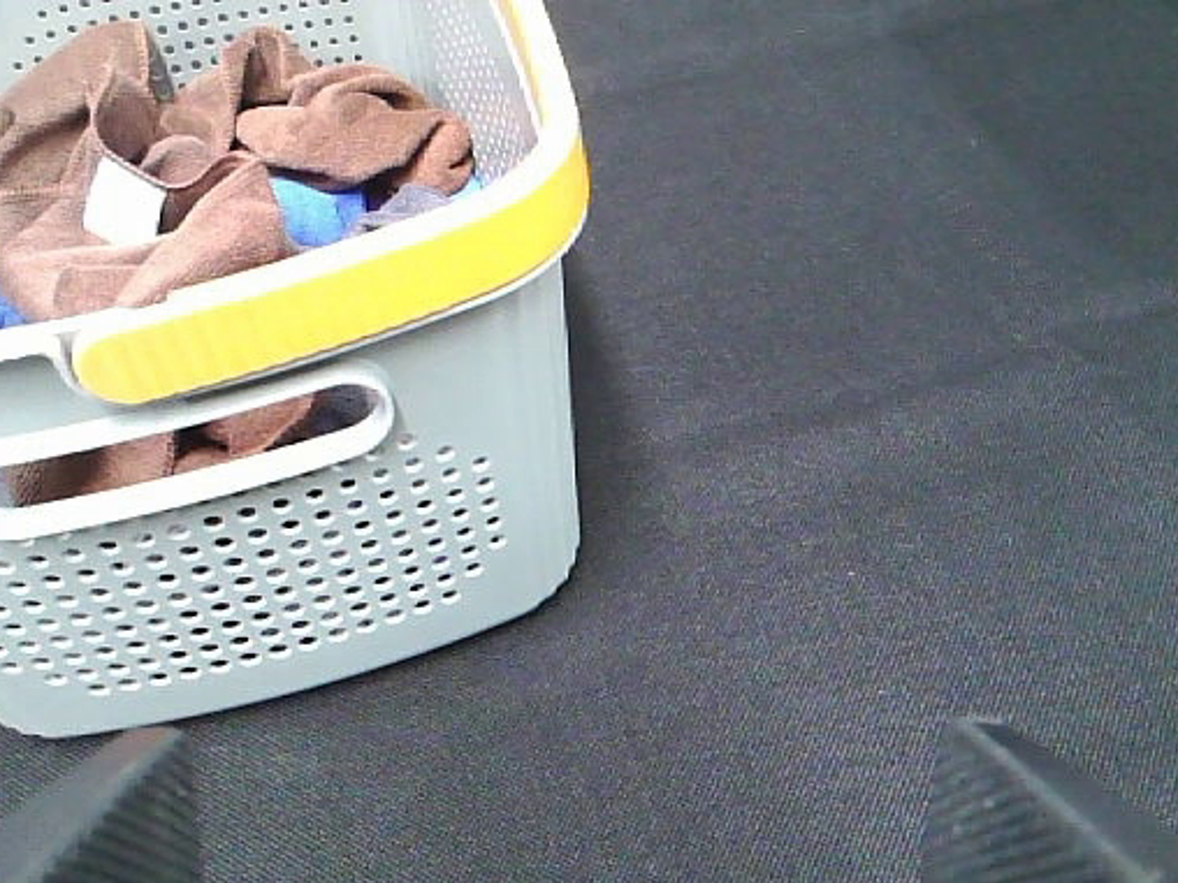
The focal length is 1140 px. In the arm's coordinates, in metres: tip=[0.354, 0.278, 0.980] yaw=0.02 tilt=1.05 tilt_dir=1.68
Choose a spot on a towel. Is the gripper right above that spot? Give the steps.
Towel: pixel (195, 232)
Going straight down, the gripper lands: below the image
Offset right in the image ≈ -0.137 m
Offset up in the image ≈ 0.265 m
Image right, in the arm's axes = (cos(yaw), sin(yaw)) = (cos(0.02), sin(0.02)) = (1.000, 0.020)
Image up, in the arm's axes = (-sin(yaw), cos(yaw)) = (-0.020, 1.000)
Move = offset right · image right + offset up · image up = -0.137 · (1.000, 0.020) + 0.265 · (-0.020, 1.000) = (-0.142, 0.262) m
New position = tip + move = (0.354, 0.278) + (-0.142, 0.262) = (0.212, 0.540) m
Distance to move = √((-0.142)² + 0.262²) = 0.298 m
Lined up (within 0.02 m)? 0.298 ≥ 0.02, so no
